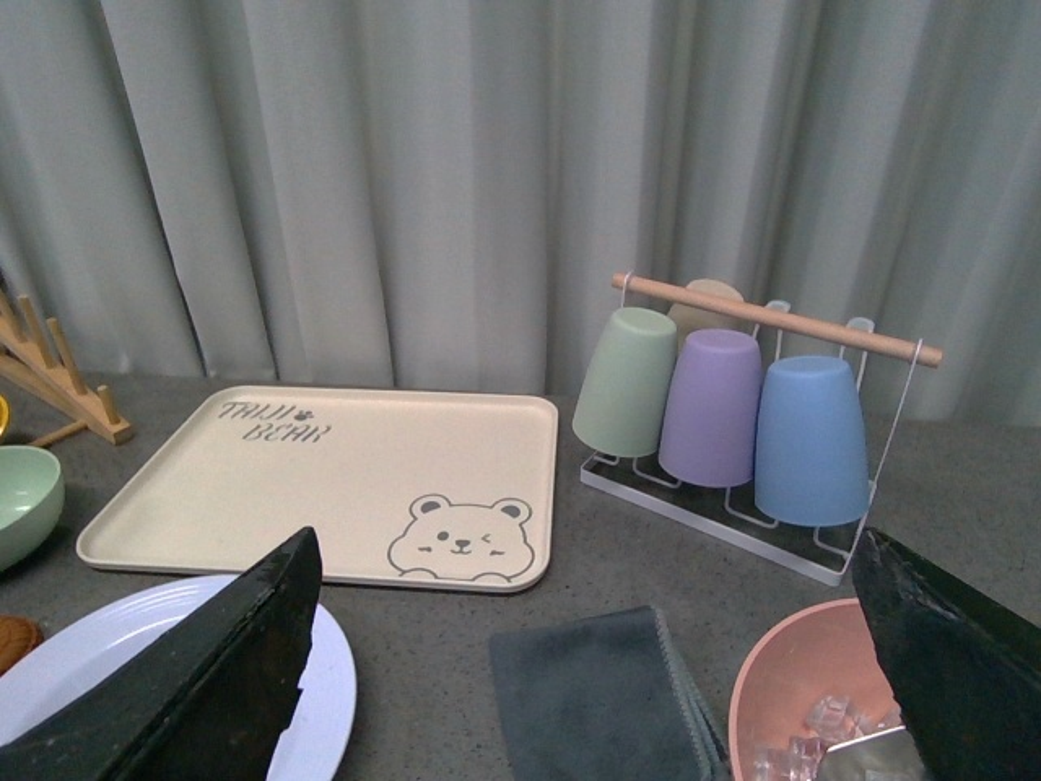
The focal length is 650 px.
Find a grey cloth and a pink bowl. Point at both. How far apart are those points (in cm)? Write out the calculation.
Grey cloth: at (602, 703), depth ≈ 39.2 cm
Pink bowl: at (775, 703), depth ≈ 33.9 cm
Offset in the image plane ≈ 8.8 cm
Depth offset = 39.2 - 33.9 = 5.3 cm
Total distance = √(offset in the image plane² + depth offset²) = √(8.8² + 5.3²) = 10.3 cm
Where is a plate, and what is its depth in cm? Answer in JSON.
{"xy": [85, 651], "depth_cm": 40.7}
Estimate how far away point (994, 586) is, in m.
0.492
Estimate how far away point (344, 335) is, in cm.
72.9
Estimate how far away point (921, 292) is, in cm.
67.5
